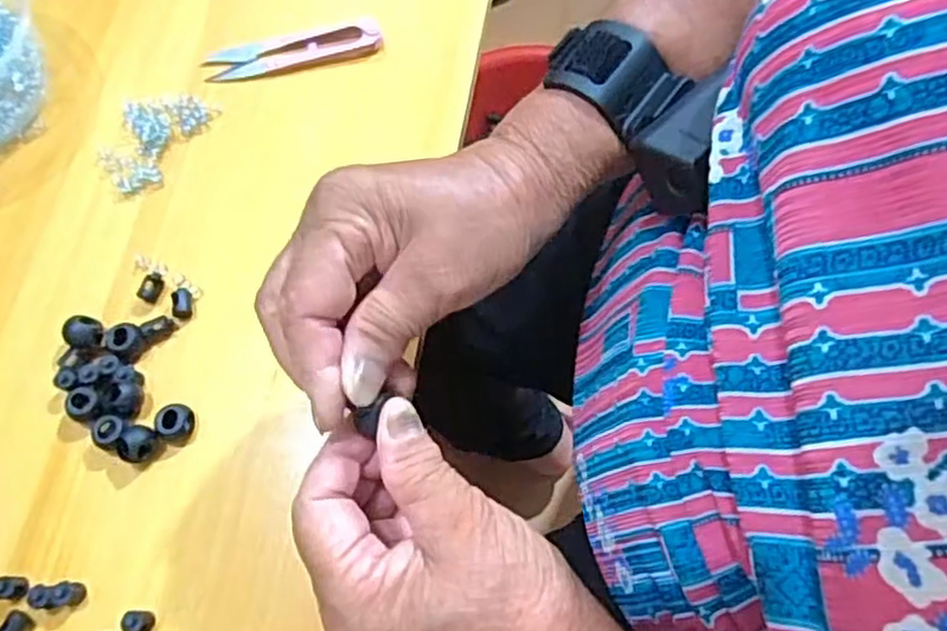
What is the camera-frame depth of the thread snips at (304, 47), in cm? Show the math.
Edge pixels: (205, 73), (383, 34)
Actual size across the view ≈ 10.7 cm
Apparent size = √((383 - 205)² + (73 - 34)²) = 182 px
Focal length ≈ 750 px
Distance from the camera = focal length · actual size / apparent size = 750 · 10.7 / 182 = 44.1 cm
